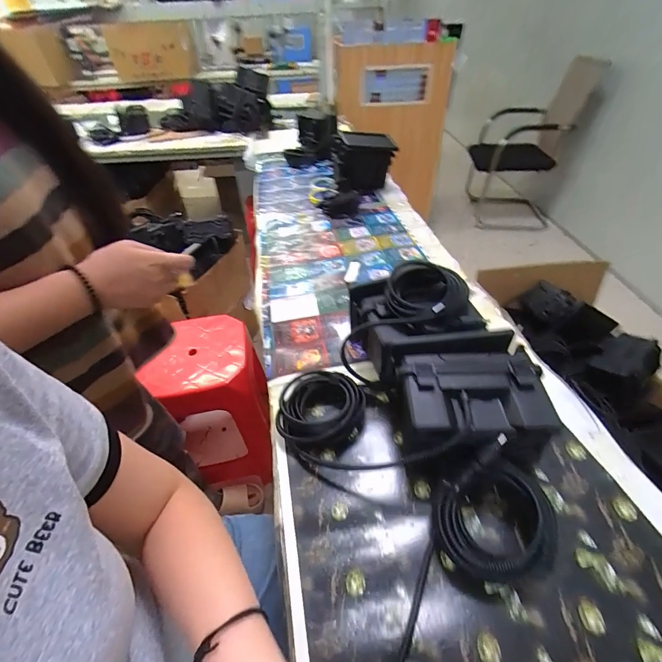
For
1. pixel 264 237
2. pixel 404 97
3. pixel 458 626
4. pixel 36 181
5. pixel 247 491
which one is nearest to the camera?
pixel 458 626

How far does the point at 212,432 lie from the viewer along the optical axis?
126.8cm

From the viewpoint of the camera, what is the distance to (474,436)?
376 millimetres

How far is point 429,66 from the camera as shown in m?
1.742

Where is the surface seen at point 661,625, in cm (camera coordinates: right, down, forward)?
(29.9, 26.6, 30.7)

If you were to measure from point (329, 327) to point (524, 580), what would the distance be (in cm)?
43.7

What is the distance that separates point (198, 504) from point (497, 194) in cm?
281.8

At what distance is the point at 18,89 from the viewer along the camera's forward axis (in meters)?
0.390

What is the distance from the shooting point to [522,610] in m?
0.322

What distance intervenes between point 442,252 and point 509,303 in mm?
331

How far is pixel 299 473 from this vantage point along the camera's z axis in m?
0.440

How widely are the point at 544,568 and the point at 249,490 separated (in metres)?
0.903

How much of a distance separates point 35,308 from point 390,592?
18.33 inches

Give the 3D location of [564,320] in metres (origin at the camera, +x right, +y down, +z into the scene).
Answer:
(0.624, -0.029, 0.908)

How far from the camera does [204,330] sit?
102.2cm

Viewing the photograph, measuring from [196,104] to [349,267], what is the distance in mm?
1457

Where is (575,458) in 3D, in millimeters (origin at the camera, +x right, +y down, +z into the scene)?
(306, 160, 426)

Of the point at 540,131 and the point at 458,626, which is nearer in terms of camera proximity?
the point at 458,626

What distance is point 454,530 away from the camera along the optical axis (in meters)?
0.349

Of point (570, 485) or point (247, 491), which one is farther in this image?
point (247, 491)

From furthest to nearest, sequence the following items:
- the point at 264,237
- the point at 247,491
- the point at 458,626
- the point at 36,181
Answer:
the point at 247,491 > the point at 264,237 > the point at 36,181 > the point at 458,626

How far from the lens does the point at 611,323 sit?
35.31 inches

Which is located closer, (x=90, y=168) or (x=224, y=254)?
(x=90, y=168)
